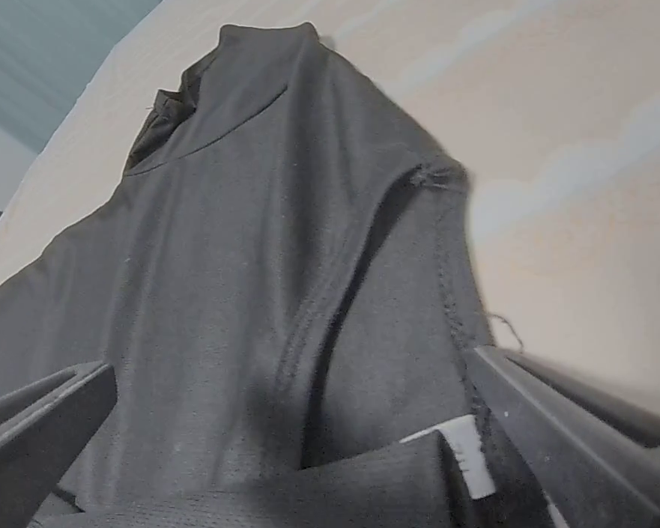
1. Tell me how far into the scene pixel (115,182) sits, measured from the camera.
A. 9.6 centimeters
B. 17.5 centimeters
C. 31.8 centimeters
C
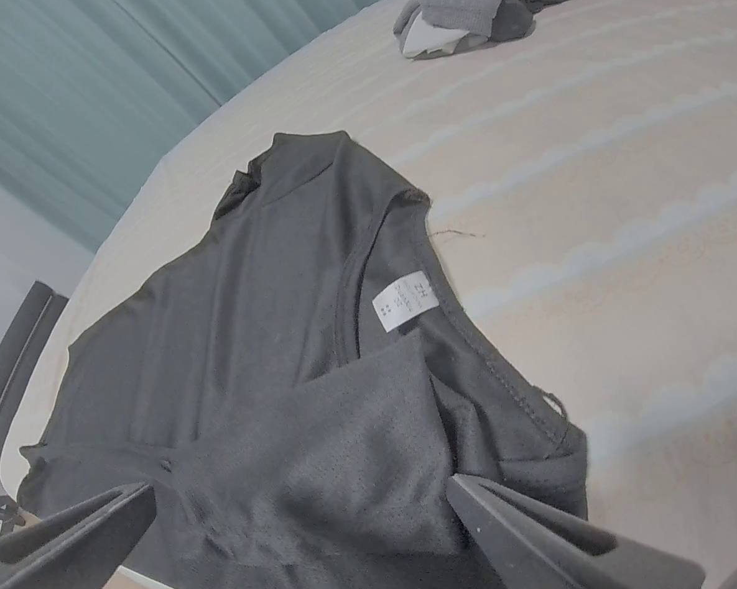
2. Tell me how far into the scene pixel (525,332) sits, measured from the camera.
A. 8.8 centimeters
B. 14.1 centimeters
B
